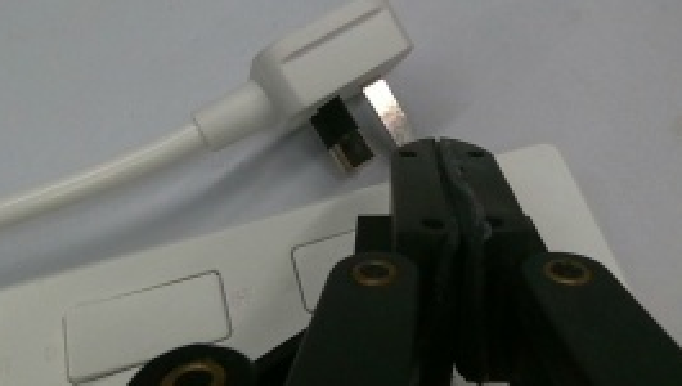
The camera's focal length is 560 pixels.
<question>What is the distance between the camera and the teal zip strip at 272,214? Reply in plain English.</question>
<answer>This photo doesn't show any teal zip strip.</answer>
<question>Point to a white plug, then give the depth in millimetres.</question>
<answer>330,60, 121 millimeters</answer>
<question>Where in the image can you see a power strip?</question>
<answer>111,320</answer>
